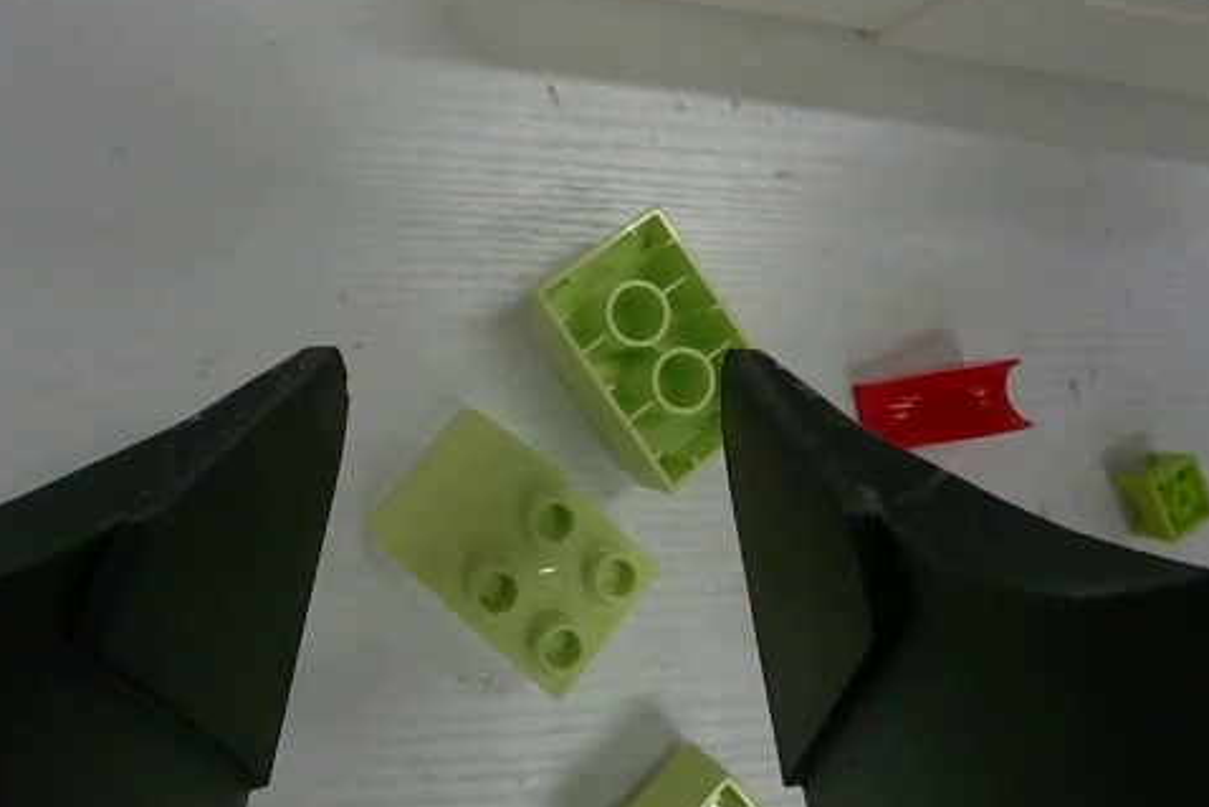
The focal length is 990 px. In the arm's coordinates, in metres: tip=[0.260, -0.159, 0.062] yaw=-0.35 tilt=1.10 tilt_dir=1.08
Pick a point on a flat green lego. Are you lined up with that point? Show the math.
Flat green lego: pixel (514, 545)
Where the gripper would land if it went straight down: (480, 393)
Gap right in the picture ~ 0.004 m
Gap up in the picture ~ -0.028 m
Picture right, in the arm's axes = (cos(yaw), sin(yaw)) = (cos(-0.35), sin(-0.35)) = (0.939, -0.343)
Picture up, in the arm's axes = (-sin(yaw), cos(yaw)) = (0.343, 0.939)
Move = gap right * picture right + gap up * picture up = 0.004 * (0.939, -0.343) + (-0.028) * (0.343, 0.939) = (-0.006, -0.028) m
Goal = tip + move = (0.260, -0.159) + (-0.006, -0.028) = (0.254, -0.187) m
Distance to move = sqrt((-0.006)**2 + (-0.028)**2) = 0.029 m
Lined up (within 0.02 m)? 0.029 >= 0.02, so no
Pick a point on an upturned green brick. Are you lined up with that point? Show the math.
Upturned green brick: pixel (643, 342)
Where the gripper would land if it went straight down: (480, 393)
Gap right in the picture ~ 0.028 m
Gap up in the picture ~ 0.009 m
Picture right, in the arm's axes = (cos(yaw), sin(yaw)) = (cos(-0.35), sin(-0.35)) = (0.939, -0.343)
Picture up, in the arm's axes = (-sin(yaw), cos(yaw)) = (0.343, 0.939)
Move = gap right * picture right + gap up * picture up = 0.028 * (0.939, -0.343) + 0.009 * (0.343, 0.939) = (0.029, -0.001) m
Goal = tip + move = (0.260, -0.159) + (0.029, -0.001) = (0.289, -0.160) m
Distance to move = sqrt(0.029**2 + (-0.001)**2) = 0.029 m
Lined up (within 0.02 m)? 0.029 >= 0.02, so no
